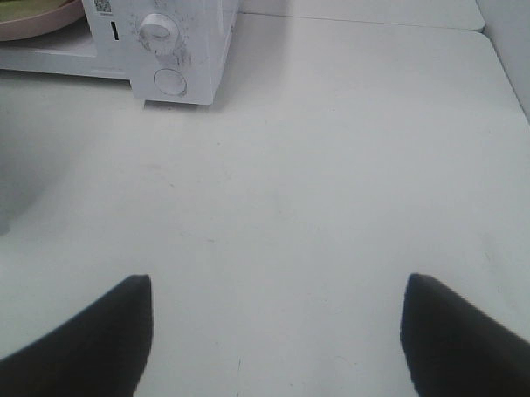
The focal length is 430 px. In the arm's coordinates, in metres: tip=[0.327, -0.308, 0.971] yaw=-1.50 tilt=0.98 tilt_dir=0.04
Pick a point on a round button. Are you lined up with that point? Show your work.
Round button: at (169, 80)
Where the gripper would land if lowered straight down: below the picture
Offset right in the picture ~ -0.106 m
Offset up in the picture ~ 0.344 m
Picture right, in the arm's axes = (cos(yaw), sin(yaw)) = (cos(-1.50), sin(-1.50)) = (0.071, -0.997)
Picture up, in the arm's axes = (-sin(yaw), cos(yaw)) = (0.997, 0.071)
Move = offset right * picture right + offset up * picture up = -0.106 * (0.071, -0.997) + 0.344 * (0.997, 0.071) = (0.335, 0.130) m
Goal = tip + move = (0.327, -0.308) + (0.335, 0.130) = (0.662, -0.178) m
Length of the move = sqrt(0.335**2 + 0.130**2) = 0.359 m
Lined up (within 0.02 m)? 0.359 >= 0.02, so no
